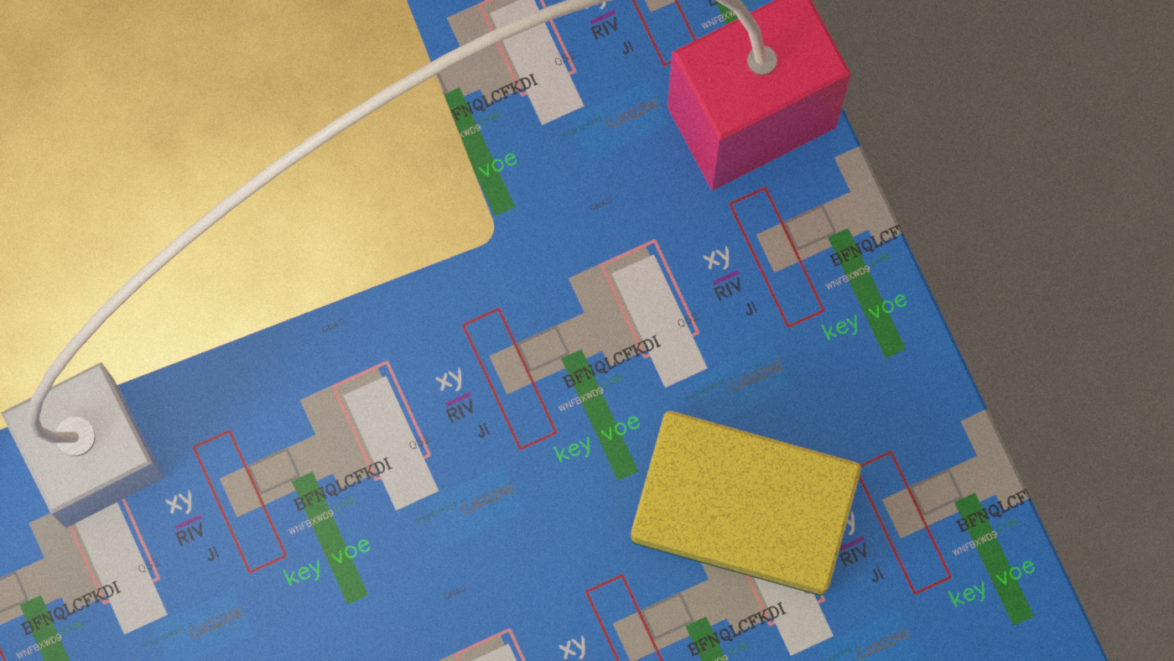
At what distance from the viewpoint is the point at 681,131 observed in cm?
234.9

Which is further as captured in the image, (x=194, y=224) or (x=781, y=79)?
(x=781, y=79)

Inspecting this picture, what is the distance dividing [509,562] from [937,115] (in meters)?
1.052

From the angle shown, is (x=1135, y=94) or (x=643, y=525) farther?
(x=1135, y=94)

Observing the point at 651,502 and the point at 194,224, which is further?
the point at 651,502

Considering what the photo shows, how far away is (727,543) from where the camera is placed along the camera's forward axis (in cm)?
228.6

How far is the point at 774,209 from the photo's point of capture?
2349mm

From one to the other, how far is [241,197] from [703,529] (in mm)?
413

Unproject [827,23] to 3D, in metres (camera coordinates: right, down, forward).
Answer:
(0.188, -0.239, 3.288)

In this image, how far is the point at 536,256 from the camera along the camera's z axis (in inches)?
92.33

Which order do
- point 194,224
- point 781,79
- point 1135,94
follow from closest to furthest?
point 194,224, point 781,79, point 1135,94

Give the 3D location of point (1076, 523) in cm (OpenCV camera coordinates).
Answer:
(37.5, 14.8, 322.5)

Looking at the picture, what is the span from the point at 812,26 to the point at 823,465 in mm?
244

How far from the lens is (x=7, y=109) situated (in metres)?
2.359

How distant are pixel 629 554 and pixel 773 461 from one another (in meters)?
0.097

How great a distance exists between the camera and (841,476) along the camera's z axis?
2292mm

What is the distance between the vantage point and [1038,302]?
3253mm

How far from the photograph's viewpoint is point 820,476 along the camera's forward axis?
2.292 metres

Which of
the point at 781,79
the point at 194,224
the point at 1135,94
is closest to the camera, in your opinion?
the point at 194,224

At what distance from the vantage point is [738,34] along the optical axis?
7.287ft

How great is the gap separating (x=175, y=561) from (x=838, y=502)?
0.366m

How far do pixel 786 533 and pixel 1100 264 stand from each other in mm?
1025

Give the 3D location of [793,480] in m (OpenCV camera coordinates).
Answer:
(0.112, 0.081, 2.292)
